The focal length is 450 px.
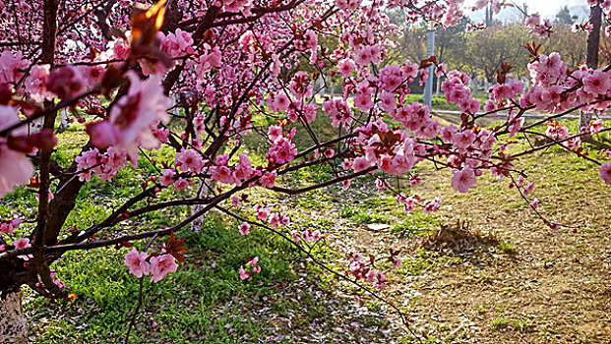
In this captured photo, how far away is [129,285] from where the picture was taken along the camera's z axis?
406cm

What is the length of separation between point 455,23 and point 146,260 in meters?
3.54

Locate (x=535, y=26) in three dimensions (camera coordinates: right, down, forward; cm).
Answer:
(196, -125, 381)

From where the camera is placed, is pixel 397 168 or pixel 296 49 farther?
pixel 296 49

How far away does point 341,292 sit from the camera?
4.59 metres

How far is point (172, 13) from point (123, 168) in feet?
14.9

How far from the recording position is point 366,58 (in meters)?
2.67

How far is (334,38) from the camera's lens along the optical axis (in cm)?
1555

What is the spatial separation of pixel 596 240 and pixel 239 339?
169 inches

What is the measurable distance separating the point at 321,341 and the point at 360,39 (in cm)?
248

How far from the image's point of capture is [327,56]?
2.71 m

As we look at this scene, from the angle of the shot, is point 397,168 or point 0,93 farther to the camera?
point 397,168

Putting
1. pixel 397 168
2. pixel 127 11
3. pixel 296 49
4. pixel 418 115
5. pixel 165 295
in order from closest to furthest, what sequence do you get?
1. pixel 397 168
2. pixel 418 115
3. pixel 296 49
4. pixel 165 295
5. pixel 127 11

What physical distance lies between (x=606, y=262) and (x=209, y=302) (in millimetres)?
4112

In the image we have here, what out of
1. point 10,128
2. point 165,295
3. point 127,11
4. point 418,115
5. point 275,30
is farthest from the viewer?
point 275,30

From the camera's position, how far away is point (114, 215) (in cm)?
219

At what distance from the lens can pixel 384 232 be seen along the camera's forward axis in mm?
6082

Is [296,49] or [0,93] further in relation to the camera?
[296,49]

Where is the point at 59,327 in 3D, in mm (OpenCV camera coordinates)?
(-1925, 1221, 3492)

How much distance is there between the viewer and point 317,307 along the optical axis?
14.0 feet

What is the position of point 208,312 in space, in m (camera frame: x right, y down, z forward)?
(-0.85, 1.22, 3.88)

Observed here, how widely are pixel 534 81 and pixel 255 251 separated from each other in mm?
3450

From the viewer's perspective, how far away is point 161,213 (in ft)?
18.5
